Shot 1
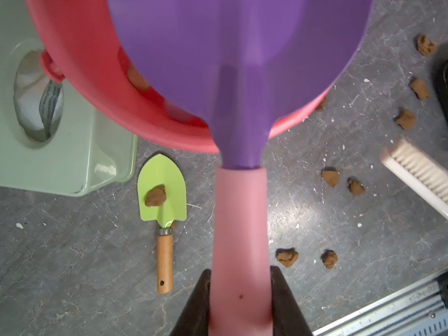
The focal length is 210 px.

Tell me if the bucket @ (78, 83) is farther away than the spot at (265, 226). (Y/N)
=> Y
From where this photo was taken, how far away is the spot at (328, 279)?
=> approximately 14.3 inches
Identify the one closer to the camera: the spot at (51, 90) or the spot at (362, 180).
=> the spot at (51, 90)
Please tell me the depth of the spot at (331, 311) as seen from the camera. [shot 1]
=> approximately 2.8 inches
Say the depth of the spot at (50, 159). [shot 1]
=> approximately 8.5 inches
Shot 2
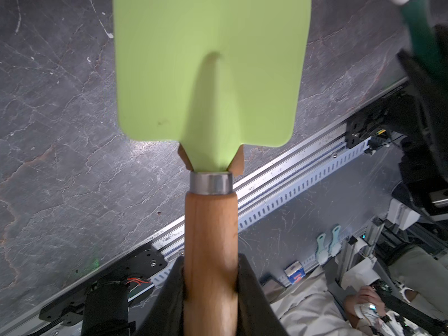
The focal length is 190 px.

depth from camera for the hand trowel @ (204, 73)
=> approximately 2.7 inches
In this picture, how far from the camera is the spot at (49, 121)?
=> approximately 6.6 inches
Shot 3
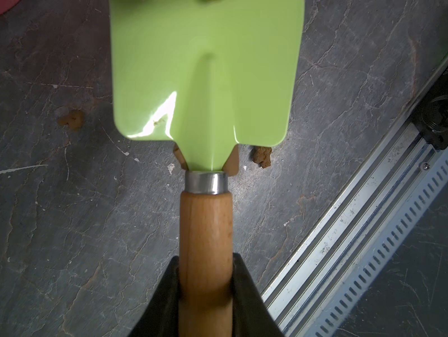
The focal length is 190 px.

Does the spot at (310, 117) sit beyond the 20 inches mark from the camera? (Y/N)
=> N
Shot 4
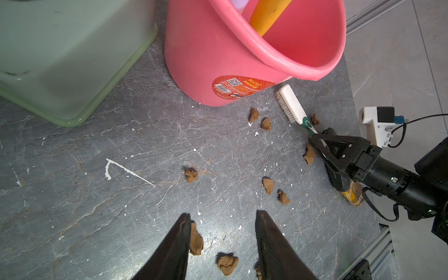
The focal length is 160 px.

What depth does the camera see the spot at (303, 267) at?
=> approximately 2.3 inches
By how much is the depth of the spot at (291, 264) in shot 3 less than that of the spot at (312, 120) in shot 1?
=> 1.9 inches
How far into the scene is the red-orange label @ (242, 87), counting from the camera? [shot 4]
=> approximately 7.0 inches
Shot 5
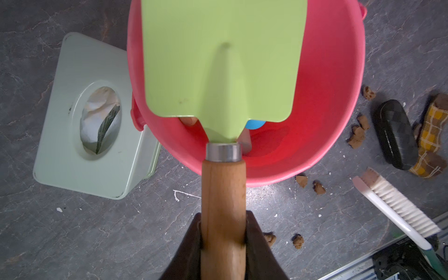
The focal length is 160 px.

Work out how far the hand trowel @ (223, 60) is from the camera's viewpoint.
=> approximately 2.7 inches
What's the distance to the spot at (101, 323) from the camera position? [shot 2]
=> approximately 11.2 inches
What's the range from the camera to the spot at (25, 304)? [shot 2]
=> approximately 10.7 inches
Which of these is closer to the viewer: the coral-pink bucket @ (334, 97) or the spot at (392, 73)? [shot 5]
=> the coral-pink bucket @ (334, 97)
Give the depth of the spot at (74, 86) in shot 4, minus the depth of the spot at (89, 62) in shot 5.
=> -1.2 inches
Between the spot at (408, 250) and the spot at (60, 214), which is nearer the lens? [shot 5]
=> the spot at (60, 214)
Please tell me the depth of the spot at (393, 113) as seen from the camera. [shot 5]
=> approximately 13.2 inches
